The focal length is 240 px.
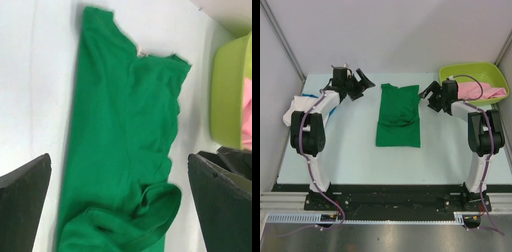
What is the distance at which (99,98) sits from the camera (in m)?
0.295

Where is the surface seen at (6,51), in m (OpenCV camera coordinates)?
(-0.113, -0.071, 0.220)

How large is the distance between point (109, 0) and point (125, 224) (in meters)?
0.303

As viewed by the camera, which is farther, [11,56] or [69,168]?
[69,168]

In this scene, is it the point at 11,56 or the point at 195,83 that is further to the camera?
the point at 195,83

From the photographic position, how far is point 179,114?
0.449 meters

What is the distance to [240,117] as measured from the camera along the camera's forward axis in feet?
1.552

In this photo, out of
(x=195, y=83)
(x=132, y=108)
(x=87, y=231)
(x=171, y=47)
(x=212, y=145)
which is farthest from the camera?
(x=212, y=145)

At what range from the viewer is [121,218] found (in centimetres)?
33.1

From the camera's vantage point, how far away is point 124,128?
32.8 cm

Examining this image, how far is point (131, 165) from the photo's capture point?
0.341 m

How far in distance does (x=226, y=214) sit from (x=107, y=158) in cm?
22.6

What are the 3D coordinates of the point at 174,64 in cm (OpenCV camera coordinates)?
(7.9, -10.1, 38.9)

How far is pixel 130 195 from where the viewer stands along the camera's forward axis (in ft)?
1.126

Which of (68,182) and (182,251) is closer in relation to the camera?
(68,182)

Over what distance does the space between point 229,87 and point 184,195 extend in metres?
0.246

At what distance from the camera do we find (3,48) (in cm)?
21.7

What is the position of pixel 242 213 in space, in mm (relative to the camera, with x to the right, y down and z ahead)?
(41, 31, 83)

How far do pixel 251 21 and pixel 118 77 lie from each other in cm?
39.9

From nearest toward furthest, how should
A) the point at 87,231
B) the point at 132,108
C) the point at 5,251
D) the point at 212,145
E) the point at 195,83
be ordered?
the point at 5,251 → the point at 87,231 → the point at 132,108 → the point at 195,83 → the point at 212,145

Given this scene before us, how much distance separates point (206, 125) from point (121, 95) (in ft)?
0.953

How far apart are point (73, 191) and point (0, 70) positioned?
0.517 ft

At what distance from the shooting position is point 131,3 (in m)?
0.328
